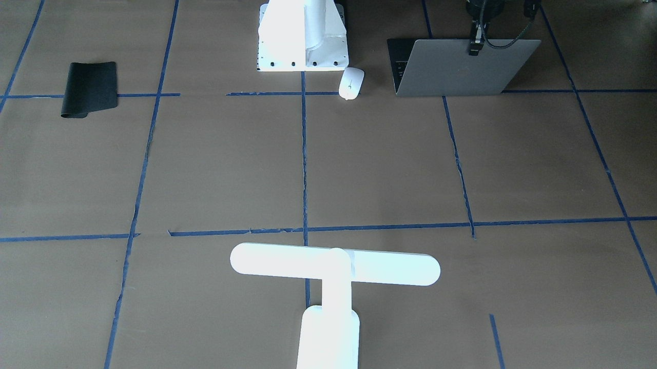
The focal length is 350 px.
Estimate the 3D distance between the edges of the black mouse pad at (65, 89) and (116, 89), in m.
0.131
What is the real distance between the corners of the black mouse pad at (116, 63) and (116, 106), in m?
0.142
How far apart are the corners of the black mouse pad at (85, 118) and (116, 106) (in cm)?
8.1
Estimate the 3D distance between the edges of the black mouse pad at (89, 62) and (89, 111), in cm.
15.8
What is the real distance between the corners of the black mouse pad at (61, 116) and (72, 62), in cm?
17.4
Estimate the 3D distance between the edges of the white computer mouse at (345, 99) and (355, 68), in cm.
10.7
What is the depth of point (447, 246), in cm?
83.4
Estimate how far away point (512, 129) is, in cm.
97.7
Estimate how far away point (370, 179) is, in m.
0.897
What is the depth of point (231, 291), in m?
0.774
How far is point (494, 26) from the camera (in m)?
1.137
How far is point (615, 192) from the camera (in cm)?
91.7
